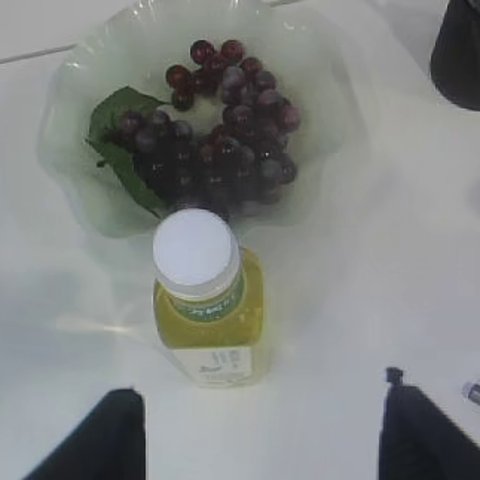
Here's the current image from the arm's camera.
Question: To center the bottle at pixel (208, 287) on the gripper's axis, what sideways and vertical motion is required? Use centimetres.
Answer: Move 2.2 centimetres left and 6.3 centimetres down.

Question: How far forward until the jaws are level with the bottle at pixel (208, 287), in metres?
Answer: 0.202 metres more.

